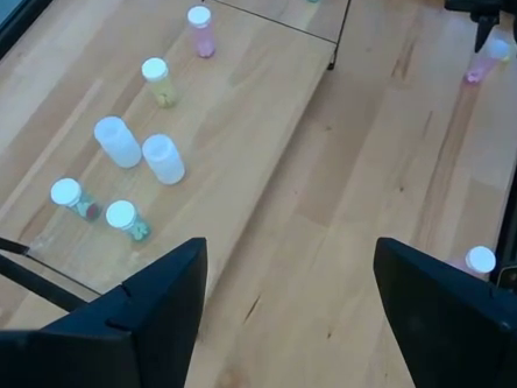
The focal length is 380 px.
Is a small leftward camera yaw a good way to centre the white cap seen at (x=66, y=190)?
yes
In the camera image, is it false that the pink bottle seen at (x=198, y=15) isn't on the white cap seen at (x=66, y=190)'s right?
yes
